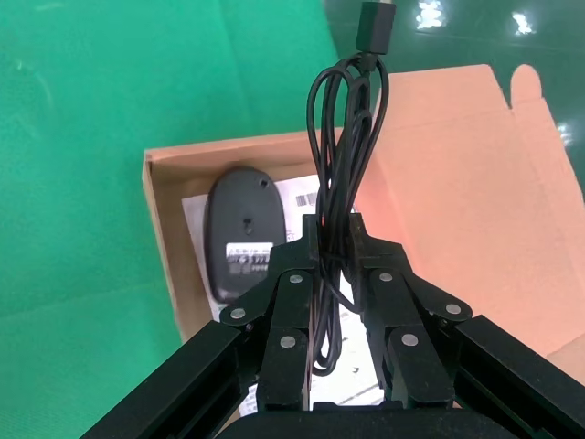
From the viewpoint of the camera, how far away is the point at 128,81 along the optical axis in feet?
1.059

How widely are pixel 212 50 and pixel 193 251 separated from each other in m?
0.188

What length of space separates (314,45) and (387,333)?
38.5 centimetres

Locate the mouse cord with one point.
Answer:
(345,174)

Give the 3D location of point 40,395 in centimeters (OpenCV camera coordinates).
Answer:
(-14.8, 10.4, 23.7)

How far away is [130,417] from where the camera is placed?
0.072 metres

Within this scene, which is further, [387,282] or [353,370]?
[353,370]

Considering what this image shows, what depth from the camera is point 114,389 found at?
25.3 centimetres

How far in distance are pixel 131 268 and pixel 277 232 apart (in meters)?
0.107

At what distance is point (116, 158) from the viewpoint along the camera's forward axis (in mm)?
300

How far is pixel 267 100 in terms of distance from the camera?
37.0 centimetres

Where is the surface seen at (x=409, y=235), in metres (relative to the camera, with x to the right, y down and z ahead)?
(0.096, 0.013, 0.325)

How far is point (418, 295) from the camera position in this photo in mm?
106

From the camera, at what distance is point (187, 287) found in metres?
0.290

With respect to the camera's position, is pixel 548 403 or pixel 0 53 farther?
pixel 0 53

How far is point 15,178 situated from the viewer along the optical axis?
0.269m

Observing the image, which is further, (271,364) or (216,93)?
(216,93)

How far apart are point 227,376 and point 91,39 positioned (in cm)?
32.6
